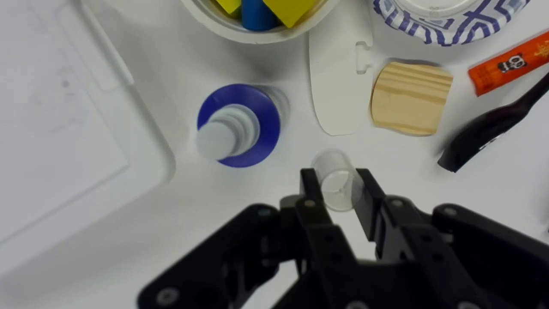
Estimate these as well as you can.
> open gripper how much for the block at (409,98)? Answer in a sentence.
I'd say 7.1cm.
> Please report the distance between the lens and the blue bottle at (268,128). Tell me briefly.
Roughly 19.0cm from the viewpoint.
> What's the straight distance from the blue bottle at (268,128) over to the counter at (227,193)? Tell me briefly.
Around 17.6cm.
> For this image, determine the depth of the cap at (338,184). Answer in a sentence.
I'd estimate 15.7cm.
